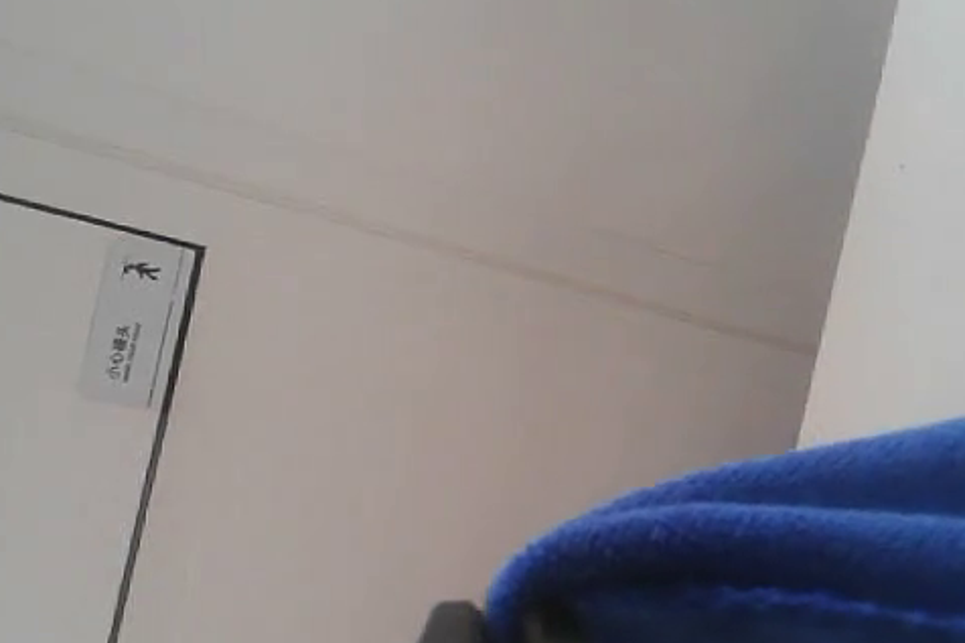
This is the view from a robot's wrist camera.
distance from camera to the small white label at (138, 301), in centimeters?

74.7 cm

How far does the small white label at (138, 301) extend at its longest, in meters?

0.122 m

